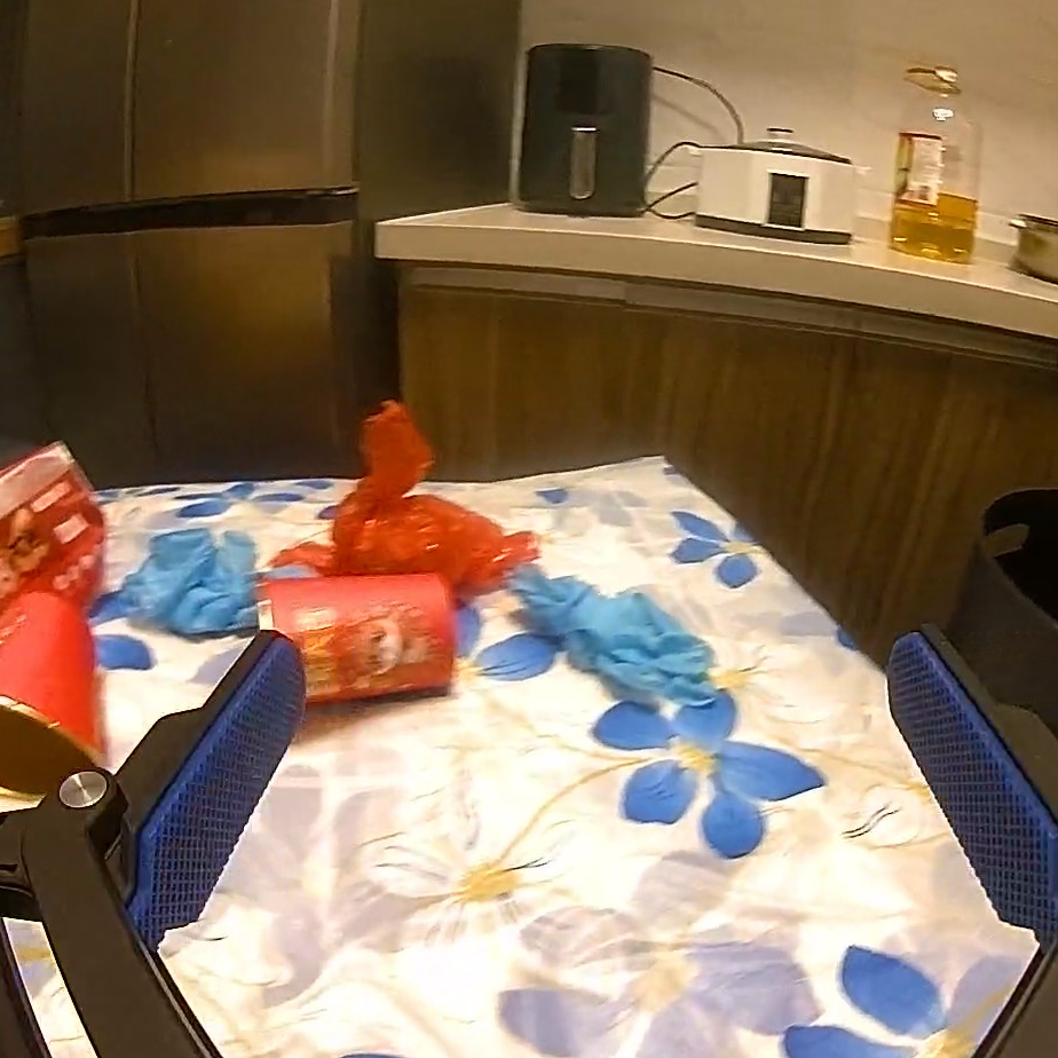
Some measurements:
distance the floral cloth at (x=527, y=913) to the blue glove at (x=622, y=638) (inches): 5.5
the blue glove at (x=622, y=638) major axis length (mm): 116
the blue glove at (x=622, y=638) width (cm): 4.5
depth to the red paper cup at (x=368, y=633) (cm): 26.9
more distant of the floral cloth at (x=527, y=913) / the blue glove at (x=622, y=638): blue glove
